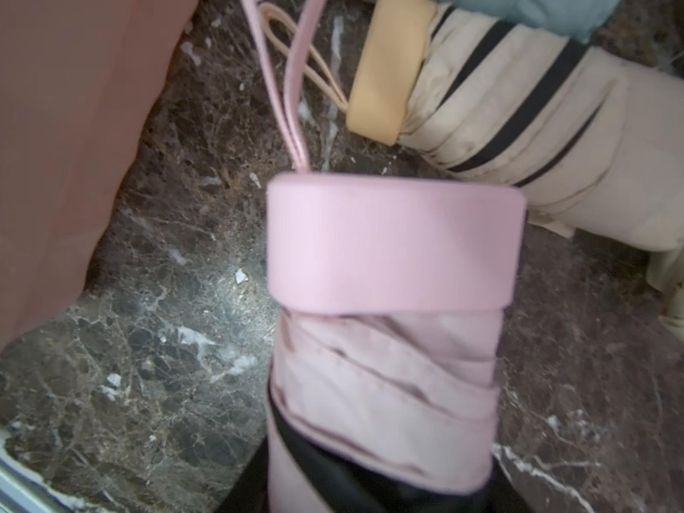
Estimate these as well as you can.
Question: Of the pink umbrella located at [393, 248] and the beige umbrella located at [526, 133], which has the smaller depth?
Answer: Looking at the pink umbrella located at [393, 248] and the beige umbrella located at [526, 133], what sits nearer the lens is the pink umbrella.

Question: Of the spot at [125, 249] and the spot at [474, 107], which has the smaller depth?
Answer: Looking at the spot at [125, 249] and the spot at [474, 107], what sits nearer the lens is the spot at [474, 107].

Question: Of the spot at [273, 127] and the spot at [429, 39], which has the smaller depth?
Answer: Looking at the spot at [273, 127] and the spot at [429, 39], what sits nearer the lens is the spot at [429, 39].

